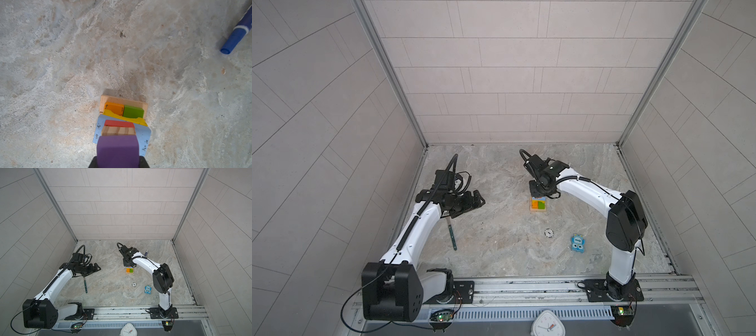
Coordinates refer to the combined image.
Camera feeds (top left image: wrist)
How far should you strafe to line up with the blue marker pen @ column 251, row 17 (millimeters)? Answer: 193 millimeters right, approximately.
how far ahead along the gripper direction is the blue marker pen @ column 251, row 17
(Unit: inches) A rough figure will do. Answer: Approximately 5 inches.
